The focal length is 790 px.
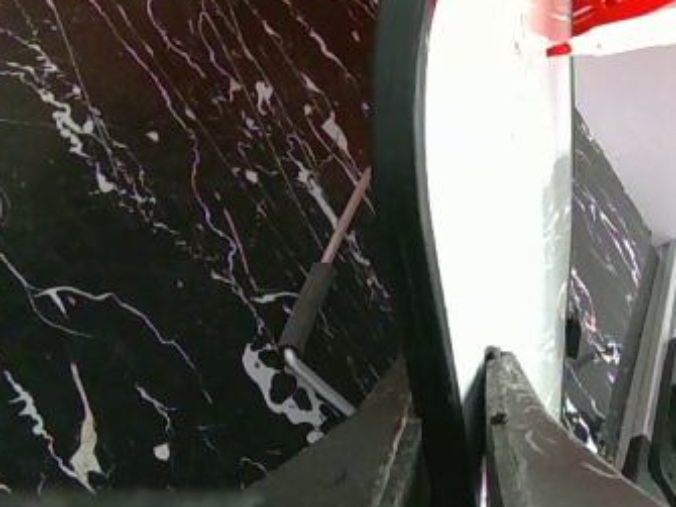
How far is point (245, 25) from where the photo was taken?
0.403 metres

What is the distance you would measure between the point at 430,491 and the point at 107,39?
0.270 m

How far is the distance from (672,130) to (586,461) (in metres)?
0.769

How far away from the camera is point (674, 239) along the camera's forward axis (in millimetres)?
853

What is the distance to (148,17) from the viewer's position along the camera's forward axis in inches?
13.86

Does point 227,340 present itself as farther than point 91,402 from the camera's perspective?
Yes

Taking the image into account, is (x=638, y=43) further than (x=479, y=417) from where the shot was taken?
Yes

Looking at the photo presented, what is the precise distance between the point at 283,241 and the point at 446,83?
0.822 feet

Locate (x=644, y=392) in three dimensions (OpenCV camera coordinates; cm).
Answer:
(23.3, 10.6, 56.9)

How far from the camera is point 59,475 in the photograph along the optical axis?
0.769ft

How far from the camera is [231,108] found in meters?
0.366

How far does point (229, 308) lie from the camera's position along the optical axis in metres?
0.310

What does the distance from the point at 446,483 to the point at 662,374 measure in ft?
1.847

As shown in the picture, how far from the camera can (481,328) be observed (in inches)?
5.01

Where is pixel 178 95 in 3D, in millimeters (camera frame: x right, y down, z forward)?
(-65, -66, 344)

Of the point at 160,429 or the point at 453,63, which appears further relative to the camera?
the point at 160,429

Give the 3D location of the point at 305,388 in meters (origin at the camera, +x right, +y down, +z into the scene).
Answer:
(-0.012, 0.054, 0.321)

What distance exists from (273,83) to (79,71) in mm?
110

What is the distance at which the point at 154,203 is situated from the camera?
0.307 meters

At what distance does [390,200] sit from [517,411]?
0.038 metres

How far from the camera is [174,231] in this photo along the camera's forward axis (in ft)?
1.011

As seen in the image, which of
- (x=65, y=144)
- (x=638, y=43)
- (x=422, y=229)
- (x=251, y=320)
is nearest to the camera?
(x=422, y=229)

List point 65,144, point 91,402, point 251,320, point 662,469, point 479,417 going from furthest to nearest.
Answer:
point 662,469
point 251,320
point 65,144
point 91,402
point 479,417
